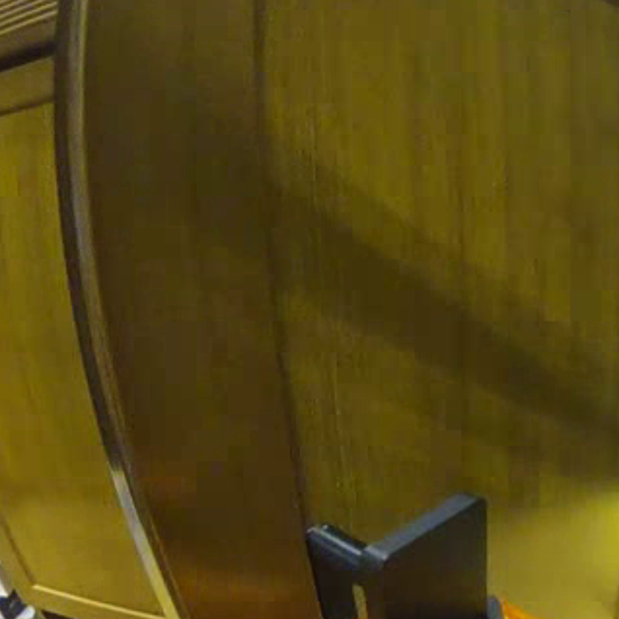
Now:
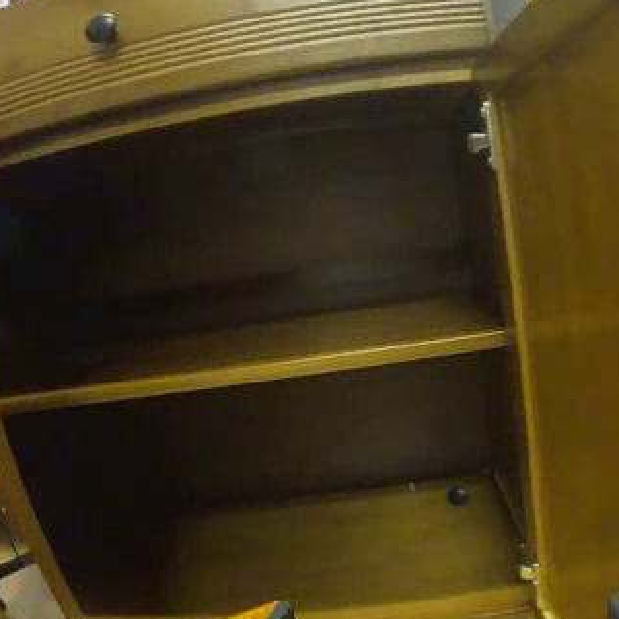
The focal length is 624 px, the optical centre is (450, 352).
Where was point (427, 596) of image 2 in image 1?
hidden
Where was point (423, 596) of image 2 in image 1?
hidden
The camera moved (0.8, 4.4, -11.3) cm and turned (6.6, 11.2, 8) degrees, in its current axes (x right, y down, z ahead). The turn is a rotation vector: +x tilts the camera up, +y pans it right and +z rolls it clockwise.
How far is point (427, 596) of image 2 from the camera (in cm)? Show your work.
In image 1: hidden, so can't triangulate
Depth ≈ 59.0 cm
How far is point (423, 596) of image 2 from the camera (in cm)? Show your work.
In image 1: hidden, so can't triangulate
Depth ≈ 59.1 cm
